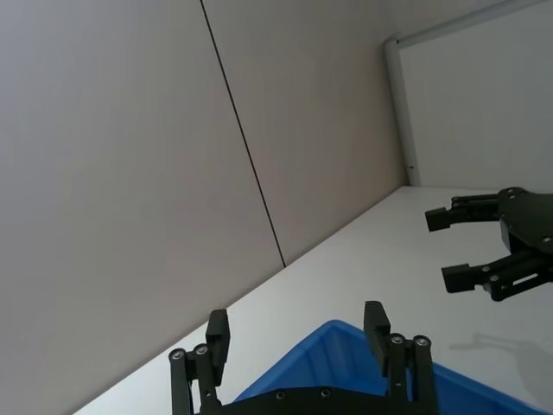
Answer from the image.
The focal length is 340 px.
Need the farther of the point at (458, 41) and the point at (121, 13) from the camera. the point at (458, 41)
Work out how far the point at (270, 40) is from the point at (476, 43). 378 mm
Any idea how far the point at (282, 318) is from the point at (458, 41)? 597 mm
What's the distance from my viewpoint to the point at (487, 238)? 551 mm
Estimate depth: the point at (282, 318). 505 mm
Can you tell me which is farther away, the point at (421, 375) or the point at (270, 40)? the point at (270, 40)
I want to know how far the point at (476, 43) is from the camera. 618 mm
